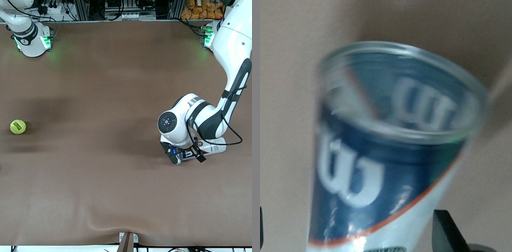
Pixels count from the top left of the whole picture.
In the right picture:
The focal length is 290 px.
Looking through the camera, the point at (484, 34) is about 14.2 centimetres away.
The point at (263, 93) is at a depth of 19.3 centimetres.
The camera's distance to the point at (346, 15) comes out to 15.0 centimetres.
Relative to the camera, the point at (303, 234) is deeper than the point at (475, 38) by 14.6 centimetres.
